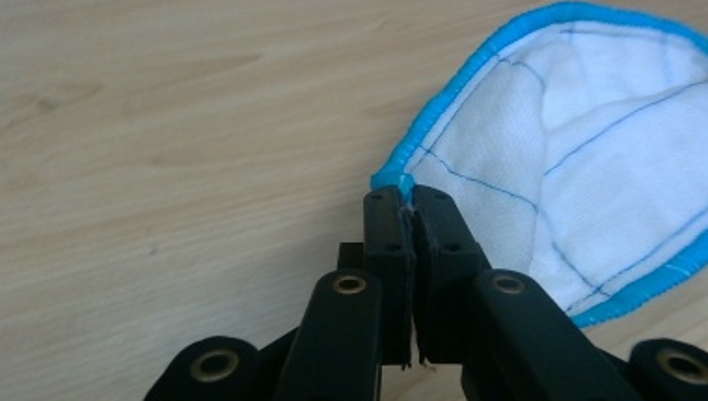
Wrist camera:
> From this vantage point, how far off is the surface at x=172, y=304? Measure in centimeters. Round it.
approximately 13 cm
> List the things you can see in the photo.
Black gripper, cloth, wooden surface.
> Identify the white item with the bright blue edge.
It is a piece of cloth with blue stitching.
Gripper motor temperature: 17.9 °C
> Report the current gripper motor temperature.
The gripper motor temperature is 17.9 °C.
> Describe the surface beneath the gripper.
It is a light brown surface with a wood grain.
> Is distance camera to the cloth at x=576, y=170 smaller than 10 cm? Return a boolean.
false
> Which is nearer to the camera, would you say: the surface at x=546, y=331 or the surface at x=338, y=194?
the surface at x=546, y=331
